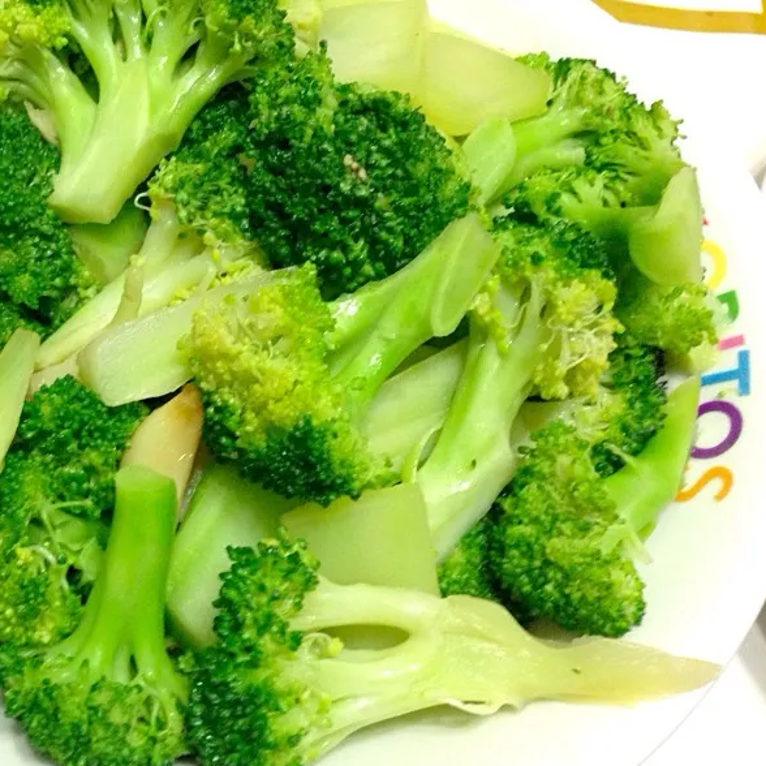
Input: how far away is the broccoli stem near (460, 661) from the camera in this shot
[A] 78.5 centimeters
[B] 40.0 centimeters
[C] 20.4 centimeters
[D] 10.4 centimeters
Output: [C] 20.4 centimeters
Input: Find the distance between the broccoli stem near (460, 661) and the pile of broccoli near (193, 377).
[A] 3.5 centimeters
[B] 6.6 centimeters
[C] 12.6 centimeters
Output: [B] 6.6 centimeters
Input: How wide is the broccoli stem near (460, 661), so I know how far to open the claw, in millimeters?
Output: 18 millimeters
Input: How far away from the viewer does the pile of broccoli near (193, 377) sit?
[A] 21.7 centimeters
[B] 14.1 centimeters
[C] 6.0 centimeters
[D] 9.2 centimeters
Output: [A] 21.7 centimeters
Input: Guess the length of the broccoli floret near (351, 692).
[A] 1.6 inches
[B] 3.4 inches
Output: [B] 3.4 inches
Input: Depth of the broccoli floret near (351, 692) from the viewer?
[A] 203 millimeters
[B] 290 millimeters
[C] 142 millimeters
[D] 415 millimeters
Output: [A] 203 millimeters
